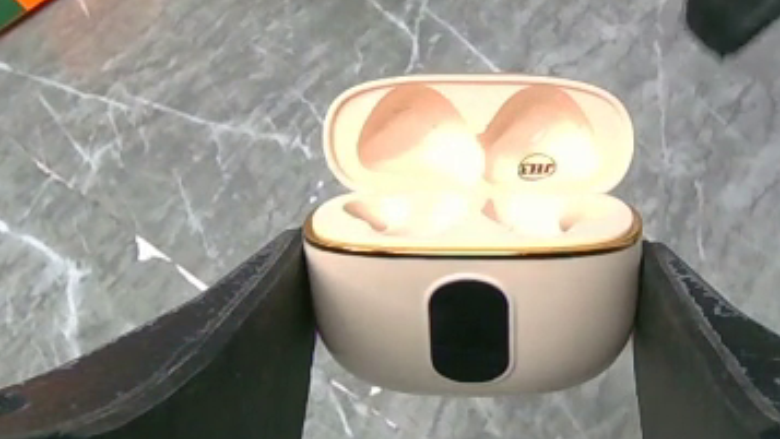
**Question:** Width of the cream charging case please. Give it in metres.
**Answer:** 0.052 m

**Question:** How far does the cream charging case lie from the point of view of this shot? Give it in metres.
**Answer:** 0.126 m

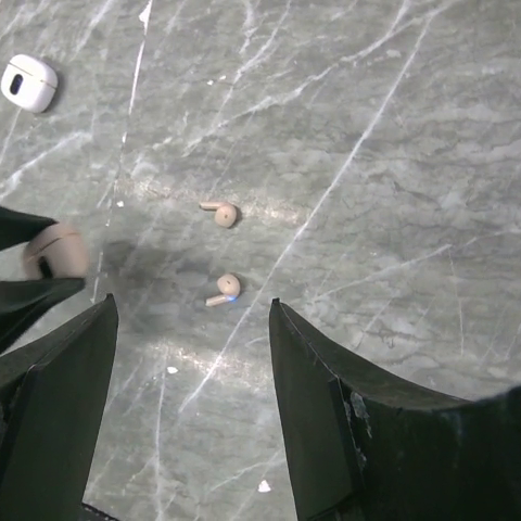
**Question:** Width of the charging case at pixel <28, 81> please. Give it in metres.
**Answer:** 0.051 m

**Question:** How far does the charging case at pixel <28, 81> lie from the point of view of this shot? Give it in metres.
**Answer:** 0.371 m

